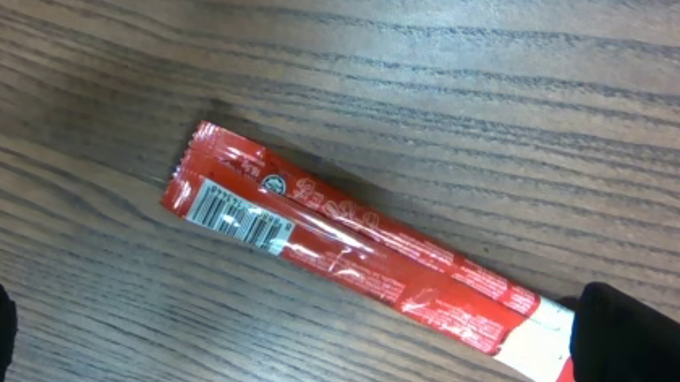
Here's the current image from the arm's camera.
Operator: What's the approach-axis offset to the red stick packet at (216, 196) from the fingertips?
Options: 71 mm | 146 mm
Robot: 71 mm
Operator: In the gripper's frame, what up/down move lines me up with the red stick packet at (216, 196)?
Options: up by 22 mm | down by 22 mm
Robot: down by 22 mm
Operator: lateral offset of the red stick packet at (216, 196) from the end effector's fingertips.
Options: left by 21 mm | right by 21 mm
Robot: left by 21 mm
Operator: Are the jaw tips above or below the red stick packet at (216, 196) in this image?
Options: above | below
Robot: below
